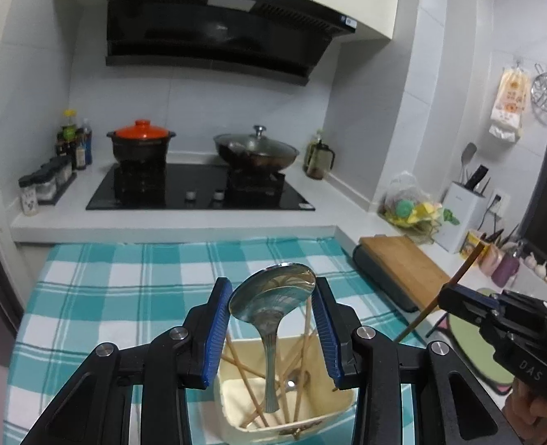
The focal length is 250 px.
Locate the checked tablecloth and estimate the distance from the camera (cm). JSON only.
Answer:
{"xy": [128, 289], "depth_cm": 46.5}

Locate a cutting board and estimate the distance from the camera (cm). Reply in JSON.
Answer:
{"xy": [404, 264], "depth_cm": 62.8}

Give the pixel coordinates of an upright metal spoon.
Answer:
(272,301)

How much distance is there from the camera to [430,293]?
1.733ft

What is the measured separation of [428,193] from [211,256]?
0.854 m

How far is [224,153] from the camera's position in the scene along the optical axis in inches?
33.25

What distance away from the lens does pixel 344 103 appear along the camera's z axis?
1.077 m

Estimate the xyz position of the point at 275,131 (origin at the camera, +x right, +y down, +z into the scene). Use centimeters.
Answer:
(1.3, -44.2, 118.4)

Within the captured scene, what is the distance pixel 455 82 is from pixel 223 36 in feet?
2.988

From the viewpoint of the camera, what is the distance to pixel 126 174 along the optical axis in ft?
2.426

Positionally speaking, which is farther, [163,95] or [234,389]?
[163,95]

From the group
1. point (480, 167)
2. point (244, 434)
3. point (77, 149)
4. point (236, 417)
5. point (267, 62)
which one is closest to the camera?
point (244, 434)

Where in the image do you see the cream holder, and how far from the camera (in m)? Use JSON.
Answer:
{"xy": [330, 397], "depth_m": 0.295}

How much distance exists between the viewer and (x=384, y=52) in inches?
31.29

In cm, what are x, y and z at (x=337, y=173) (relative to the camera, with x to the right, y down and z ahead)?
(30.3, -22.9, 116.0)

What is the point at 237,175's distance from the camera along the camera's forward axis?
0.911 m

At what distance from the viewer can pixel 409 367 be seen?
0.062 metres

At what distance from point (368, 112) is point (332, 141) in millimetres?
267

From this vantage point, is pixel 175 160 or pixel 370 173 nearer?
pixel 370 173

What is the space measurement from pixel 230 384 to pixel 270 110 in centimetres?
110.8

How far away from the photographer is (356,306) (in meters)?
0.572
